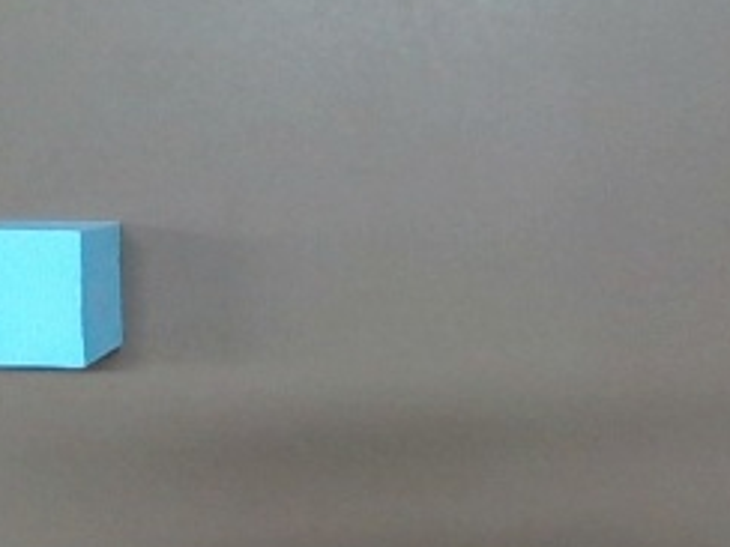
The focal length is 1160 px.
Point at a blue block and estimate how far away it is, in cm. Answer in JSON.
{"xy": [34, 285], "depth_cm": 49.9}
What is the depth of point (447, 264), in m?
0.551
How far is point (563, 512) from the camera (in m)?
0.576
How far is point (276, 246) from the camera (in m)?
0.550
